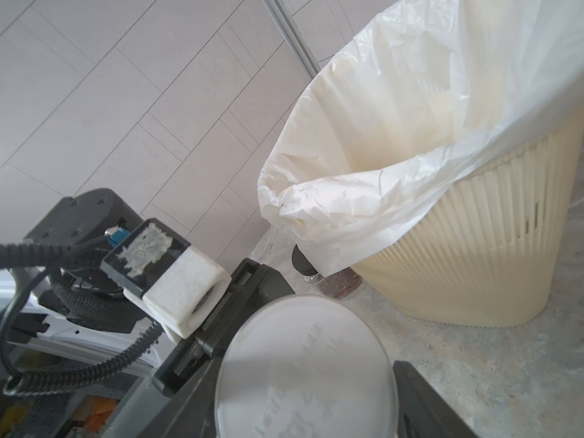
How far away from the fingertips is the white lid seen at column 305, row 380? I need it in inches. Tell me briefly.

That's about 0.5 inches.

